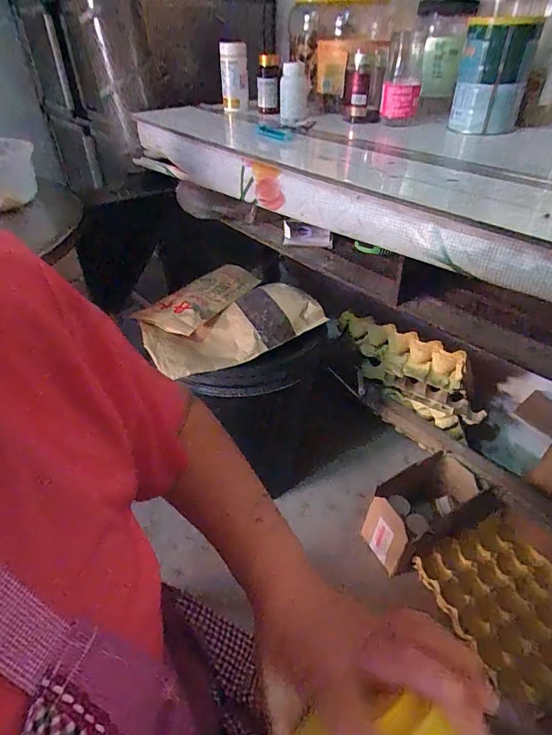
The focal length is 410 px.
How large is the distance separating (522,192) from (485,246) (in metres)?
0.153

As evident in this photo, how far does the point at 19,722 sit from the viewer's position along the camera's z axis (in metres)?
0.153

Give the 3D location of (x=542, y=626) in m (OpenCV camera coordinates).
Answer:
(0.485, 0.472, 0.749)

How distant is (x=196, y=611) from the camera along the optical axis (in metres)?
0.380

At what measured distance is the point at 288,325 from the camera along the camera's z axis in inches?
29.84

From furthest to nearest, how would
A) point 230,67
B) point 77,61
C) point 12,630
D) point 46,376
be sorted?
point 77,61
point 230,67
point 46,376
point 12,630

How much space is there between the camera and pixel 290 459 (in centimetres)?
89.5

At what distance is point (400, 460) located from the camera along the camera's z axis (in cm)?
112.0

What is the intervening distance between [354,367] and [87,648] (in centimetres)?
79.0

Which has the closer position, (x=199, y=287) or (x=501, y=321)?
(x=501, y=321)

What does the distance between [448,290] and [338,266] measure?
0.170 metres

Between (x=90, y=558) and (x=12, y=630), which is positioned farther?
(x=90, y=558)

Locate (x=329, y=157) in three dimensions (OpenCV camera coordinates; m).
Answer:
(0.080, -0.312, 0.610)

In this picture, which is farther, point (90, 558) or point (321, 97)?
point (321, 97)

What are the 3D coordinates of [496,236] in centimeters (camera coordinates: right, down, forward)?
(19.6, -11.7, 36.7)

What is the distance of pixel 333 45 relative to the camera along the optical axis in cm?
69.7

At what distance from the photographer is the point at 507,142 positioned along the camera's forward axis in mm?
652

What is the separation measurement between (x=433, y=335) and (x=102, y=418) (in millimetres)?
703

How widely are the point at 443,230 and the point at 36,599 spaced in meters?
0.424

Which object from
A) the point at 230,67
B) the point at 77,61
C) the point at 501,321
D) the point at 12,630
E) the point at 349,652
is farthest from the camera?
the point at 77,61

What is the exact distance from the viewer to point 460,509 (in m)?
0.840

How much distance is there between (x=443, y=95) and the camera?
0.697 m

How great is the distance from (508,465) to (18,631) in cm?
111.9
